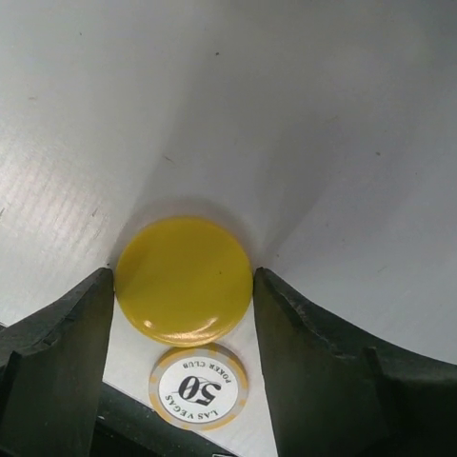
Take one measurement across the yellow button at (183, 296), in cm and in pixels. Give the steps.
Actual size ≈ 4.7 cm
Endpoints: (183, 217), (183, 346)
Size in the image = 346 - 217 = 129 px
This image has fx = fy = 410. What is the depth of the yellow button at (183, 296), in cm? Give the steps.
Distance = focal length × actual size / size in the image = 410 × 4.7 / 129 = 14.9 cm
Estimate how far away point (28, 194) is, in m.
0.145
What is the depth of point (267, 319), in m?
0.124
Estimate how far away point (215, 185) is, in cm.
14.2
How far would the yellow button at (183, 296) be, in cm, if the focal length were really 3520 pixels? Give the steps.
Distance = focal length × actual size / size in the image = 3520 × 4.7 / 129 = 128.2 cm
